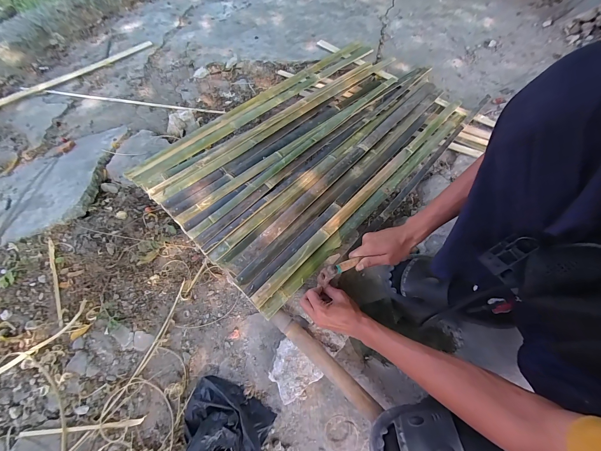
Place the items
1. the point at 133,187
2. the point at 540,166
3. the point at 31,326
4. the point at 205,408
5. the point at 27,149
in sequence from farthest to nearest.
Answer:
the point at 27,149
the point at 133,187
the point at 31,326
the point at 205,408
the point at 540,166

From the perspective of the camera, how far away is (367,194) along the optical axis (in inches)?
27.20

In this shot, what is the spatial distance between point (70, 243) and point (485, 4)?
1.913 meters

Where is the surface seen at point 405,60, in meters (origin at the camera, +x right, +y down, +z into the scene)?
(0.435, -0.684, 1.058)

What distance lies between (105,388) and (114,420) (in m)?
0.067

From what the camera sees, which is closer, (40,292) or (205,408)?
(205,408)

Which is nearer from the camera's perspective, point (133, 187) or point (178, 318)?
point (178, 318)

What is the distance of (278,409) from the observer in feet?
1.749

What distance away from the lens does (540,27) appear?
1.082 meters

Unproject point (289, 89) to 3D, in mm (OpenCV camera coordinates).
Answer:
(-41, -488, 919)

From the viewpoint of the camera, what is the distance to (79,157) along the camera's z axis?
850 millimetres

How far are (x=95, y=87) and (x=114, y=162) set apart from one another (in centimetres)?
58.5

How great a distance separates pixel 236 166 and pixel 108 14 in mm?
1519

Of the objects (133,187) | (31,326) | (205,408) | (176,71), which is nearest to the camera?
(205,408)

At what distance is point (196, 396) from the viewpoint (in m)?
0.512

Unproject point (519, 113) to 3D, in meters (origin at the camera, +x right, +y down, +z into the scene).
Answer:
(0.235, -0.120, 0.274)

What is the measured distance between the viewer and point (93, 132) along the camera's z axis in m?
0.947

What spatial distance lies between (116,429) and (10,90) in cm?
151.1

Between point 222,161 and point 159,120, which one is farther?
point 159,120

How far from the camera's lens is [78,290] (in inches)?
23.89

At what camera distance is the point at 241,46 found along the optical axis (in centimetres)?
117.7

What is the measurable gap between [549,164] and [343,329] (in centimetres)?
41.3

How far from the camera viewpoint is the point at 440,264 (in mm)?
481
